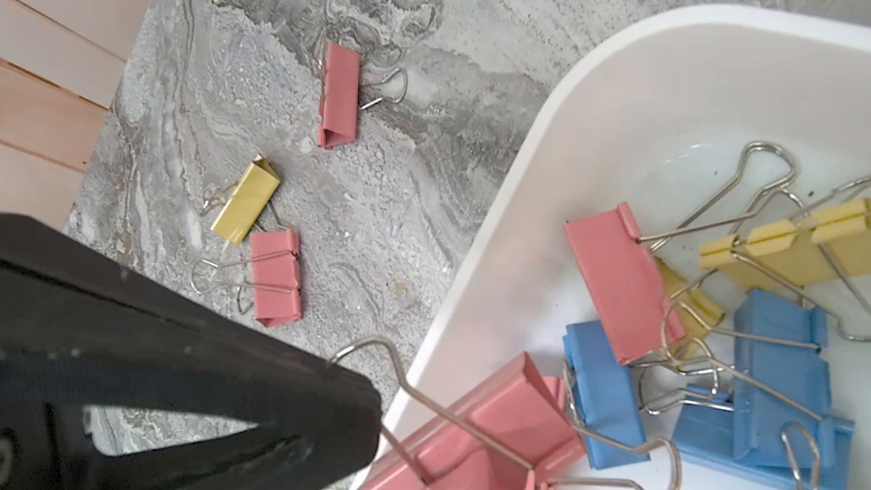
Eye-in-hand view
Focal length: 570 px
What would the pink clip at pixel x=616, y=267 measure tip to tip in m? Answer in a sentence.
It measures roughly 0.050 metres.
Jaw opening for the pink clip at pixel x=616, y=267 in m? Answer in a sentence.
It measures about 0.026 metres.
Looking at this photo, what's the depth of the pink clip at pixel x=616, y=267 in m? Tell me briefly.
0.203 metres.
